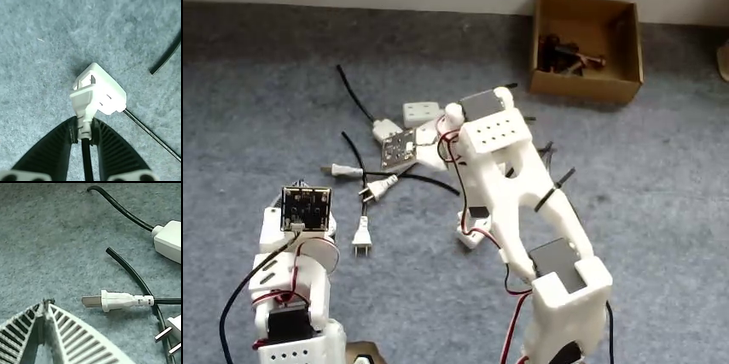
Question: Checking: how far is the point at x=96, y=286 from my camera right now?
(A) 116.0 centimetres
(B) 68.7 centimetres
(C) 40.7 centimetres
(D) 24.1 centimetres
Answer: (D) 24.1 centimetres

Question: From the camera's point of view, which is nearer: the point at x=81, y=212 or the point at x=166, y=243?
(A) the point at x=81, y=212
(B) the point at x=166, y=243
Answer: (B) the point at x=166, y=243

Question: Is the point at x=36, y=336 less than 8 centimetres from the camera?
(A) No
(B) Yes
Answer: (A) No

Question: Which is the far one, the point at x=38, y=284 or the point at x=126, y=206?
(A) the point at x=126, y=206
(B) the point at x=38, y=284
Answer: (A) the point at x=126, y=206

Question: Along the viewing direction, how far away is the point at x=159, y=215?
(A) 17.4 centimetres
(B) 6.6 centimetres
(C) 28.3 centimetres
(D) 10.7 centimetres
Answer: (C) 28.3 centimetres

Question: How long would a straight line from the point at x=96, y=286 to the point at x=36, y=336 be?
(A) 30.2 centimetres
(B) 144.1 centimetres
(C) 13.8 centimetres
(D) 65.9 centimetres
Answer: (C) 13.8 centimetres

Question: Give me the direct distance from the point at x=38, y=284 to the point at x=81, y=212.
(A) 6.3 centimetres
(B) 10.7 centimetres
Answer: (B) 10.7 centimetres

